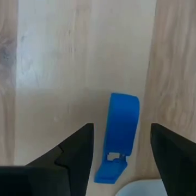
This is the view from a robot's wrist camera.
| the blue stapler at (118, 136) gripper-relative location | 3 mm to the left / 5 mm down / 0 mm forward. |
